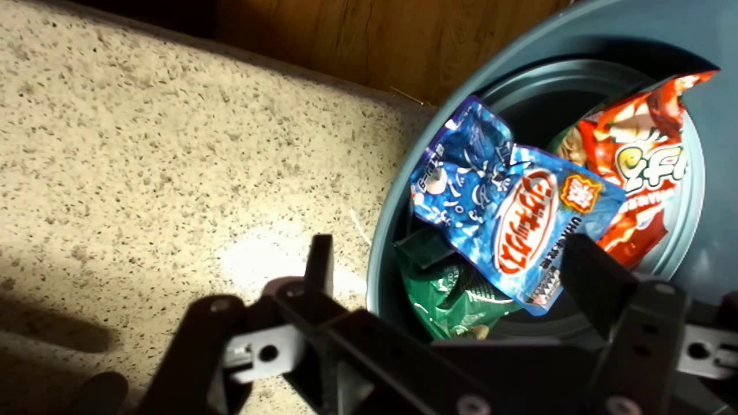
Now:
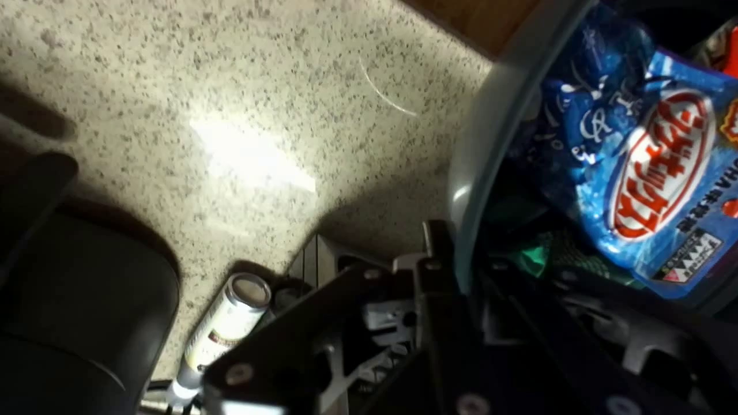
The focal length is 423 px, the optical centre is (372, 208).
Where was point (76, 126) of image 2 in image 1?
[120, 333]
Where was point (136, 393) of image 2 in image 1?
out of view
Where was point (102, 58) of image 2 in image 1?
[136, 259]
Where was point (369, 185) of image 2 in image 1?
hidden
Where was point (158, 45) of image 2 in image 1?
[191, 230]
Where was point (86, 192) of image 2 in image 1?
[141, 398]
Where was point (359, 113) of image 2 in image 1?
hidden
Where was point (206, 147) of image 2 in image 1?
hidden
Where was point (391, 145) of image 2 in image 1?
hidden
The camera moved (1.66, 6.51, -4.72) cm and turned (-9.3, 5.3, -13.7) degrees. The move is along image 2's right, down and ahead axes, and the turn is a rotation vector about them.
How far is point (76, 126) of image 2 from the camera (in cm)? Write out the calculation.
Same point in image 1: (120, 333)
Lens distortion: small
Corrected for the turn = (120, 333) rotated by (9.3, -5.3, 13.7) degrees = (55, 198)
Disparity in y = 198 − 126 = 72 px
Pixels from centre = 198 − 208 = -10 px
Depth = (focal length × move down − pixels from centre × move ahead) ÷ disparity = (423 × 6.51 − (-10) × (-4.72)) ÷ 72 = (2753.73 − 47.2) ÷ 72 = 2706.53 ÷ 72 = 37.6 cm
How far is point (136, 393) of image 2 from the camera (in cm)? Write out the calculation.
Same point in image 1: out of view, so can't triangulate
Estimated depth ≈ 36.4 cm
